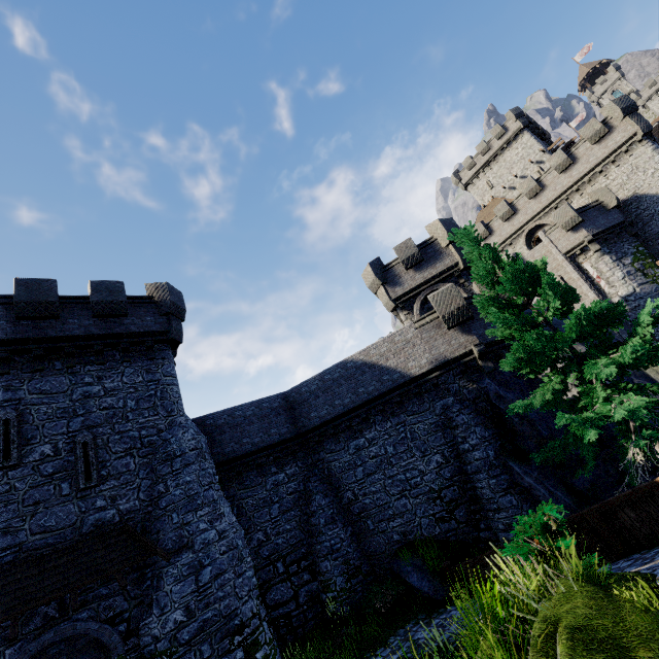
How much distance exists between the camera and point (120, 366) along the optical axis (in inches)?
583

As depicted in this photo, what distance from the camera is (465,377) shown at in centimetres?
1568

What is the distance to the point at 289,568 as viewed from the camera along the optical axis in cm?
1547

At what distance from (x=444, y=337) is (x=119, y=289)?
15750 mm

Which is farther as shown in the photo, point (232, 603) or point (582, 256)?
point (582, 256)

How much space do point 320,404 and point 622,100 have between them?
115ft

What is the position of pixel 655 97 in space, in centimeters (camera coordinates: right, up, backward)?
(6732, 4796, -6806)

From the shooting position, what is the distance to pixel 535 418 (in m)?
13.4

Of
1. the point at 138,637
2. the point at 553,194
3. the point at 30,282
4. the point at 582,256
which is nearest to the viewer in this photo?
the point at 138,637

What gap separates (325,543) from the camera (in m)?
15.5

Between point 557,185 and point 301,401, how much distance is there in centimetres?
3174

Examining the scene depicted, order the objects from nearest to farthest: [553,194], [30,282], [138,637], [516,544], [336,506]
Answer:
[516,544] → [138,637] → [30,282] → [336,506] → [553,194]

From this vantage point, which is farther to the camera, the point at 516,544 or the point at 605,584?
the point at 516,544

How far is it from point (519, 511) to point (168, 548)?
1306cm

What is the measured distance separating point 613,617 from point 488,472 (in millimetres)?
10829

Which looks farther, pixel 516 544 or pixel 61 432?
pixel 61 432

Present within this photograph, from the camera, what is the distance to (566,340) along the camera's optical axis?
31.5 feet

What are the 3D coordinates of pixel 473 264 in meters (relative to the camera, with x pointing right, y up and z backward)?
(5.34, 2.43, -12.24)

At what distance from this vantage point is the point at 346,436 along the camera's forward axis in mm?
17625

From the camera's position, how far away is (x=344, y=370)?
18.0 metres

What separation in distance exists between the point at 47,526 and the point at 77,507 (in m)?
0.87

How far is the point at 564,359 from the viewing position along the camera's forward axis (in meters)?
10.4

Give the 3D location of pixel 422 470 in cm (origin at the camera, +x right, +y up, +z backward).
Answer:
(445, -671, -1572)
